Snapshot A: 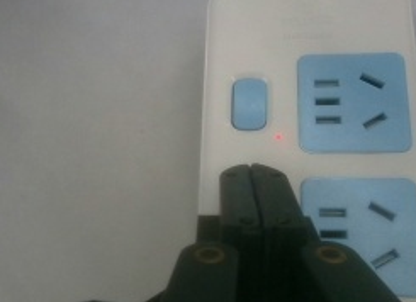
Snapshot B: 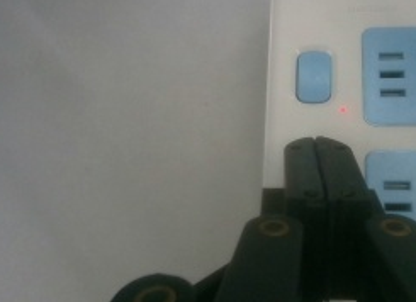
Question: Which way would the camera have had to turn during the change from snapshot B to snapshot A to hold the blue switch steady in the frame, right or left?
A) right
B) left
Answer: B

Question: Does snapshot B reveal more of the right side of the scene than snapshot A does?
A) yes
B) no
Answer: B

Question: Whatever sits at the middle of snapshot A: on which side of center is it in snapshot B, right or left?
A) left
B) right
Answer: B

